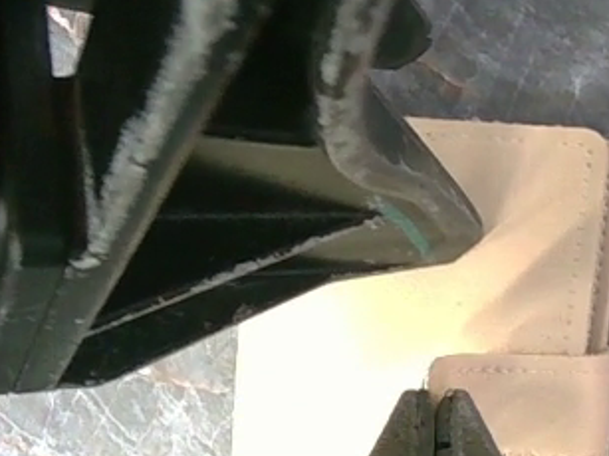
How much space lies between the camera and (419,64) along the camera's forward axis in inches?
7.34

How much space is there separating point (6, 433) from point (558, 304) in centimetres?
15.3

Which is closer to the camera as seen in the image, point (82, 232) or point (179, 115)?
point (179, 115)

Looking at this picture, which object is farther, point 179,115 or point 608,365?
point 608,365

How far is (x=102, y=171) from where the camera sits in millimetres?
81

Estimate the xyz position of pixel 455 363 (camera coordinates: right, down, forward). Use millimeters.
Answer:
(29, 26, 163)

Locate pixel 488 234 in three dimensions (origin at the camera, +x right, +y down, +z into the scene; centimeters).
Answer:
(3.6, 0.1, 16.2)

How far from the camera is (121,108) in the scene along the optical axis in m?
0.074

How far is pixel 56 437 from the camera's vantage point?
22.8 centimetres

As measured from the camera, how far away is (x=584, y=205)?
0.513ft

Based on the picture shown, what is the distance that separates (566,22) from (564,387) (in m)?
0.074

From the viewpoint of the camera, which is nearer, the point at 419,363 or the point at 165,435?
the point at 419,363

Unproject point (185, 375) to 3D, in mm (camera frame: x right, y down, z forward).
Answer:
(-28, 36, 211)

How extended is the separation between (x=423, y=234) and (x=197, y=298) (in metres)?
0.038

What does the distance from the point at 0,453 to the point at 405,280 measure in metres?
0.129

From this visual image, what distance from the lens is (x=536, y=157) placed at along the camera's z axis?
0.523ft

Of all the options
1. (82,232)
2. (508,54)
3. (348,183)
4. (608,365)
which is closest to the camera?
(82,232)

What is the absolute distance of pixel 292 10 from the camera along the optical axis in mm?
73

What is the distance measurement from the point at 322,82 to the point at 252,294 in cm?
7.6

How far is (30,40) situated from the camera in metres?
0.093

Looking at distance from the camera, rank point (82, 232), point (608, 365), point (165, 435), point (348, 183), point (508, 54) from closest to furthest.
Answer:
point (82, 232)
point (348, 183)
point (608, 365)
point (508, 54)
point (165, 435)

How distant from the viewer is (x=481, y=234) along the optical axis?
0.519 ft

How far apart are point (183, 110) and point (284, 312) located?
121 mm
